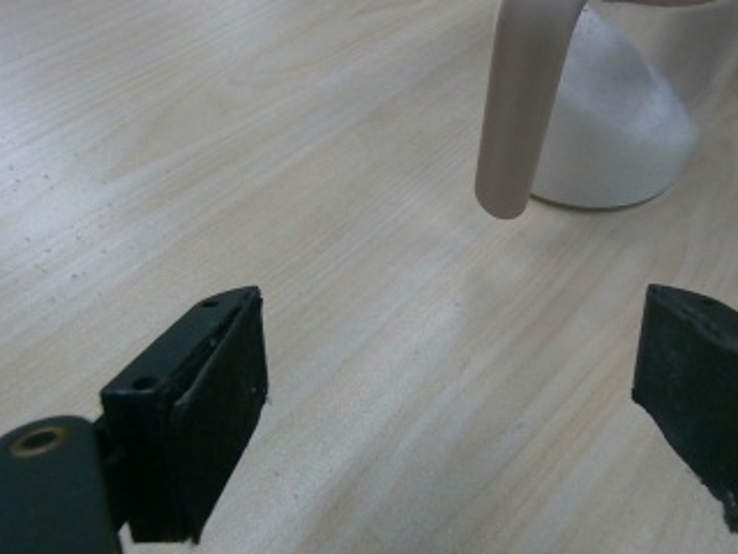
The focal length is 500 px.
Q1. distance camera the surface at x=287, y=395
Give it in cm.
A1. 14.9 centimeters

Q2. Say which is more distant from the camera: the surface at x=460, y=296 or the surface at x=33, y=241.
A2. The surface at x=33, y=241

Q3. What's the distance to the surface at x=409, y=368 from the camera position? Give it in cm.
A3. 15.0 centimeters

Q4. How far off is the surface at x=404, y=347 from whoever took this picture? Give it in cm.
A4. 15.4 centimeters

